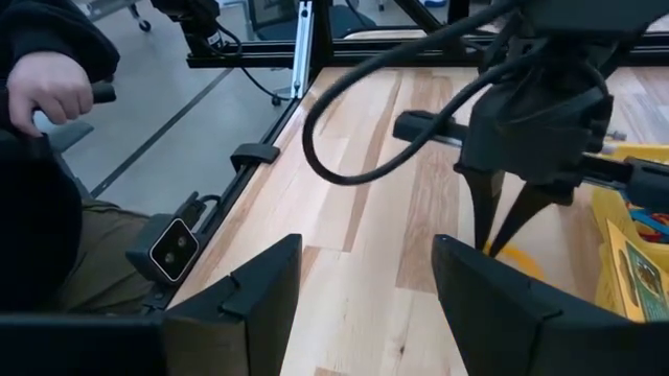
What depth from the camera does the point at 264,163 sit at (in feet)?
1.372

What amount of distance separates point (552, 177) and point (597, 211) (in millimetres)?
154

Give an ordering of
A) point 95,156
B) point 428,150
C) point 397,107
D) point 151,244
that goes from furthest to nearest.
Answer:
point 95,156
point 397,107
point 428,150
point 151,244

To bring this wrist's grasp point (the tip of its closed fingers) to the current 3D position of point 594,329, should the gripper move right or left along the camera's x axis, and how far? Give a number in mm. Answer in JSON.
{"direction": "right", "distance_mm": 26}

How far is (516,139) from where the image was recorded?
17.6 cm

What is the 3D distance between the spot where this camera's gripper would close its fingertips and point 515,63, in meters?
0.158

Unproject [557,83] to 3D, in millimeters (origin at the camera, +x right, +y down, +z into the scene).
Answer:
(124, -60, 186)

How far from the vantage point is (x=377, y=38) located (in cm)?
61.4

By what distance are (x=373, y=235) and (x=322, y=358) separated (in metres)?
0.117

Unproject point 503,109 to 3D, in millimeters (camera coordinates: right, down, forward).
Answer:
(89, -43, 178)

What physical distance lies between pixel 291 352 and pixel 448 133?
199 mm

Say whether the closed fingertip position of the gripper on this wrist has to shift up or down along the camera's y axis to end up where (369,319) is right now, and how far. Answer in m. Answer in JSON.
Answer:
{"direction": "down", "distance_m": 0.079}

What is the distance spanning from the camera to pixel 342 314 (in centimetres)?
26.3

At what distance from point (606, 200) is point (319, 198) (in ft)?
0.821

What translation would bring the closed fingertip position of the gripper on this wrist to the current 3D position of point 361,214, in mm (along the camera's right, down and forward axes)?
(16, 5, 228)

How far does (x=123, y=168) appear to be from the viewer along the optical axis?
1.919 metres

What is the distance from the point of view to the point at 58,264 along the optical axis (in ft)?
1.953

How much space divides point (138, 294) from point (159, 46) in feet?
11.514

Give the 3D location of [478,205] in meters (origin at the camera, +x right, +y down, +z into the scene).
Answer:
(0.107, 0.011, 0.251)

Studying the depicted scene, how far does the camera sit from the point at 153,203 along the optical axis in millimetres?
1674

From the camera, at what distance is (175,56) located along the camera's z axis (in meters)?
3.143

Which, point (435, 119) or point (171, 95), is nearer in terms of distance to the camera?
point (435, 119)

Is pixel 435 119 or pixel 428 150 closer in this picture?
pixel 435 119

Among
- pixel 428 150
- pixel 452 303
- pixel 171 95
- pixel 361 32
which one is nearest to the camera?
pixel 452 303

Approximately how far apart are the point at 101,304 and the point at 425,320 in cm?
63.0

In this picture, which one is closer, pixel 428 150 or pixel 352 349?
pixel 352 349

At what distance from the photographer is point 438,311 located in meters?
0.255
